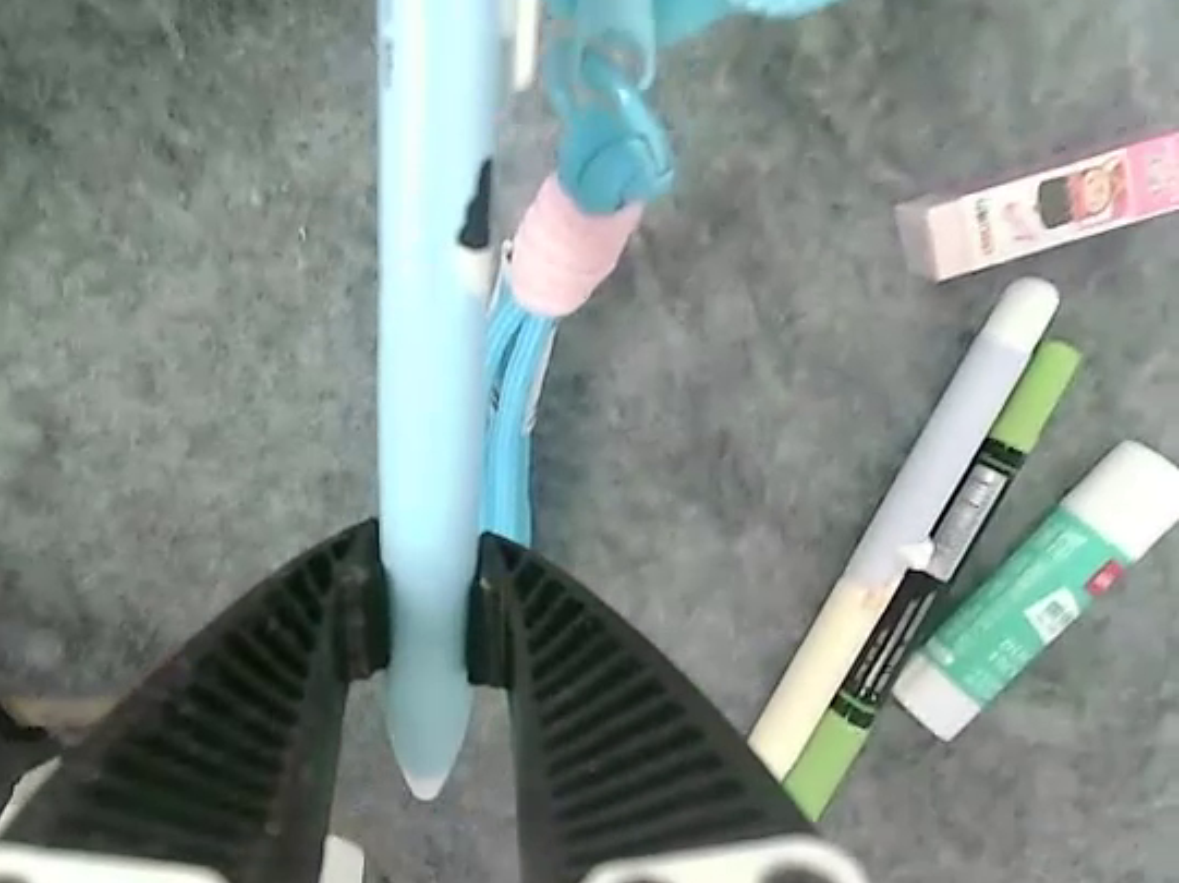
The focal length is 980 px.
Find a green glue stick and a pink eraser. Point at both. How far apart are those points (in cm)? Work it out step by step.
Green glue stick: pixel (1123, 506), depth ≈ 22.4 cm
Pink eraser: pixel (988, 227), depth ≈ 20.3 cm
Gap in the image plane ≈ 7.2 cm
Depth gap = 22.4 − 20.3 = 2.1 cm
Distance = √(gap in the image plane² + depth gap²) = √(7.2² + 2.1²) = 7.5 cm
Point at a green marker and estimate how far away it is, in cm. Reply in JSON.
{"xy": [842, 731], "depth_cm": 23.7}
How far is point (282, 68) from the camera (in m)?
0.196
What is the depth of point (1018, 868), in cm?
26.6
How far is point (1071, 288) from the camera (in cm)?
22.2
